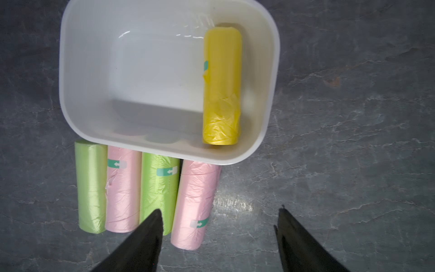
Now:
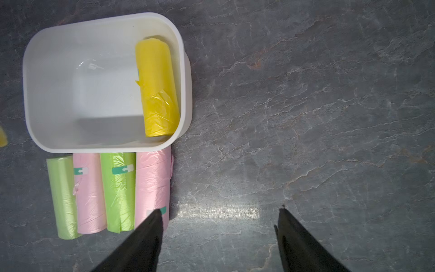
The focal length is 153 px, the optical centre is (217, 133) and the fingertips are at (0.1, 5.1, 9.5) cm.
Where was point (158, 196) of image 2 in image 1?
[204, 207]
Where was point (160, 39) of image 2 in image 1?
[239, 29]
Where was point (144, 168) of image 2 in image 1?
[194, 175]
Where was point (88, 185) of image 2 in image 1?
[124, 181]
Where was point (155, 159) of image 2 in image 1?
[208, 168]
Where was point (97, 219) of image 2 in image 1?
[129, 219]
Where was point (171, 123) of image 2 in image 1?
[236, 133]
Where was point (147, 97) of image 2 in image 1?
[216, 99]
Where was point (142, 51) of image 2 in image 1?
[217, 41]
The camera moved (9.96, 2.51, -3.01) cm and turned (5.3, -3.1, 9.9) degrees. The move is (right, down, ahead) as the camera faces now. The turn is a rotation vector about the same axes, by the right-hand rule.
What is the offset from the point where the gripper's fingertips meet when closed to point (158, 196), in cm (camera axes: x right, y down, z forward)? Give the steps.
Same point in image 1: (204, 207)
Lens distortion: small
Corrected for the turn = (204, 207) rotated by (-5.3, 3.1, -9.9) degrees = (227, 226)
Shift in x = 227 − 158 = 69 px
Pixels from centre = 227 − 217 = 10 px
Depth = (focal length × move right − pixels from centre × move ahead) / shift = (153 × 9.96 − 10 × (-3.01)) / 69 = (1523.88 − (-30.1)) / 69 = 1553.98 / 69 = 22.5 cm
Right of the camera ≈ -8.8 cm
Down from the camera ≈ 8.7 cm
From the fingertips = (right, down, depth) − fingertips = (-8.8, 8.7, 22.5) − (0.1, 5.1, 9.5) = (-8.9, 3.6, 13.0) cm
Would the fingertips close on that exact spot? no
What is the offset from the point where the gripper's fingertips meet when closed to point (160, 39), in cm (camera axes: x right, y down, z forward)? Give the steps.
Same point in image 1: (239, 29)
Lens distortion: small
Corrected for the turn = (239, 29) rotated by (-5.3, 3.1, -9.9) degrees = (230, 45)
Shift in x = 230 − 160 = 70 px
Pixels from centre = 230 − 217 = 13 px
Depth = (focal length × move right − pixels from centre × move ahead) / shift = (153 × 9.96 − 13 × (-3.01)) / 70 = (1523.88 − (-39.13)) / 70 = 1563.01 / 70 = 22.3 cm
Right of the camera ≈ -8.4 cm
Down from the camera ≈ -12.8 cm
From the fingertips = (right, down, depth) − fingertips = (-8.4, -12.8, 22.3) − (0.1, 5.1, 9.5) = (-8.5, -17.9, 12.8) cm
Would the fingertips close on that exact spot? no
